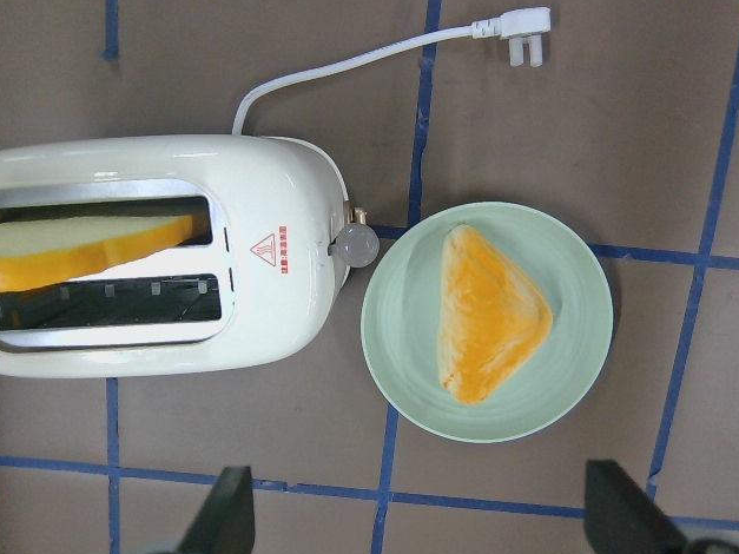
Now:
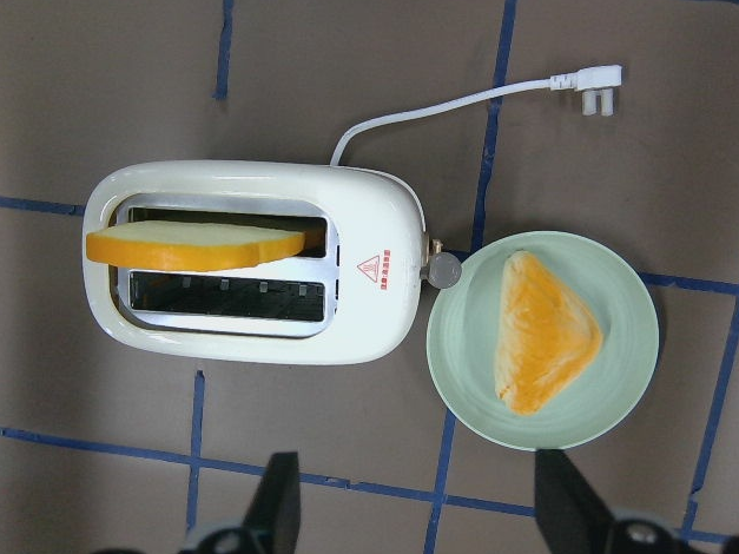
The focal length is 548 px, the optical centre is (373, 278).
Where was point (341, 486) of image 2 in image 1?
[277, 489]
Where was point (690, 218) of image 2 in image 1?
[644, 183]
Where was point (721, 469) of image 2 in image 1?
[681, 450]
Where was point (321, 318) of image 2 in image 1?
[219, 316]
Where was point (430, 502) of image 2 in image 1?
[375, 501]
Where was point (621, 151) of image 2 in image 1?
[569, 110]
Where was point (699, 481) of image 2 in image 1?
[658, 463]
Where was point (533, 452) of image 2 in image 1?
[480, 443]
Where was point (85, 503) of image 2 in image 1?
out of view
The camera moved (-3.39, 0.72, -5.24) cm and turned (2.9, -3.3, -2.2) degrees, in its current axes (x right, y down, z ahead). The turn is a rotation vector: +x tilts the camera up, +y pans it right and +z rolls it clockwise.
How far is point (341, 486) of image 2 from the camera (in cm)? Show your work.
Same point in image 1: (277, 489)
Lens distortion: small
With the camera's turn undone = (277, 489) rotated by (-2.9, 3.3, 2.2) degrees = (299, 516)
Parallax in x = 299 − 341 = -42 px
Pixels from centre = 299 − 373 = -74 px
Depth = (focal length × move right − pixels from centre × move ahead) / parallax = (548 × (-3.39) − (-74) × (-5.24)) / (-42) = (-1857.72 − 387.76) / (-42) = -2245.48 / (-42) = 53.5 cm
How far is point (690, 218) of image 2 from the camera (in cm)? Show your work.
Same point in image 1: (644, 183)
Lens distortion: small
With the camera's turn undone = (644, 183) rotated by (-2.9, 3.3, 2.2) degrees = (685, 220)
Parallax in x = 685 − 690 = -5 px, too small to triangulate
Depth ≈ 47.0 cm
